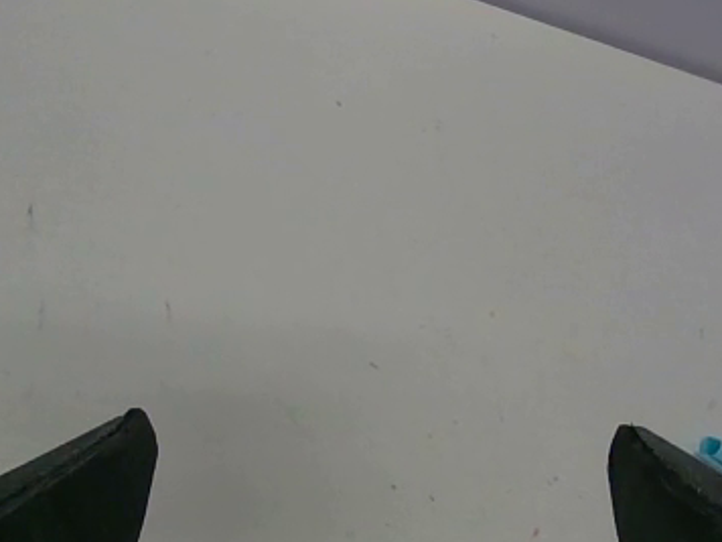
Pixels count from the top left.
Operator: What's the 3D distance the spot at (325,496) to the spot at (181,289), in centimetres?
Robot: 14.1 centimetres
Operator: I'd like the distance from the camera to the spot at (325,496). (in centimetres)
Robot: 43.5 centimetres
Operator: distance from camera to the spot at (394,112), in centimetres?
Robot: 58.9 centimetres
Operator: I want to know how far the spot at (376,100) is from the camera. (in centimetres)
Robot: 58.6 centimetres
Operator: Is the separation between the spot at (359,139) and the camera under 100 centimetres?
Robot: yes
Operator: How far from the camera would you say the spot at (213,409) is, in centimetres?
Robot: 43.0 centimetres
